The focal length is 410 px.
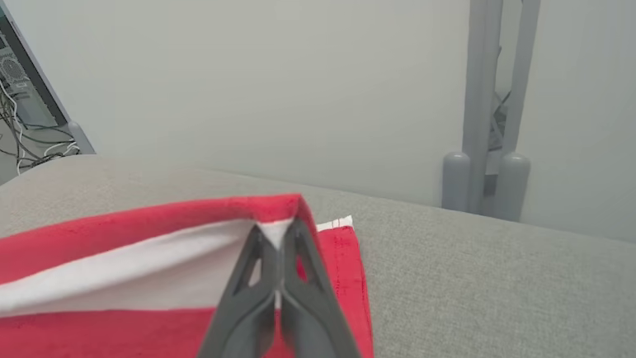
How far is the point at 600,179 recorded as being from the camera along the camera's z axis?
22.30 inches

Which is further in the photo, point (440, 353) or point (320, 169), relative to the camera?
point (320, 169)

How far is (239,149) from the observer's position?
0.80 metres

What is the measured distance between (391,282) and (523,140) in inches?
15.42

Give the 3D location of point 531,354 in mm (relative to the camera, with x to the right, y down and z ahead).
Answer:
(115, 95, 226)

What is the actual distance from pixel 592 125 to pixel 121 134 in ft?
2.98

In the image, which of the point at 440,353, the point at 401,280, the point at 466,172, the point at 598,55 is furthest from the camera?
the point at 466,172

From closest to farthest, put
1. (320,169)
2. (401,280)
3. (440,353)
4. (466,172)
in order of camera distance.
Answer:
1. (440,353)
2. (401,280)
3. (466,172)
4. (320,169)

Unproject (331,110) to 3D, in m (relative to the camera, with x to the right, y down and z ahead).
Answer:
(0.020, -0.111, 0.665)

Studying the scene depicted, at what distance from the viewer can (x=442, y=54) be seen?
0.55m

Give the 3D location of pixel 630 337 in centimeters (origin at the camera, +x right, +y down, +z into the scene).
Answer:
(16.7, 8.6, 22.7)

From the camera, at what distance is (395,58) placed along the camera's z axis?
57.8 cm

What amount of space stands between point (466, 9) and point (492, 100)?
122 millimetres

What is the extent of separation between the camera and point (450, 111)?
58.8 cm

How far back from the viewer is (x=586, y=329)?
0.771 feet

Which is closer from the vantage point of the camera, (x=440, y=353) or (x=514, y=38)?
(x=440, y=353)

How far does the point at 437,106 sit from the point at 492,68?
0.08 m

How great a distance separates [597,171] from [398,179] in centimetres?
26.2

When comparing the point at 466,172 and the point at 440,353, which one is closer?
the point at 440,353

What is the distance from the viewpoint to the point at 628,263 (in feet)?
0.89

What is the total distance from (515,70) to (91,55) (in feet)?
2.60

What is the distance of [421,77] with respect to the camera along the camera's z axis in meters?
0.58

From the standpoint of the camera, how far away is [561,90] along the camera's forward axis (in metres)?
0.53
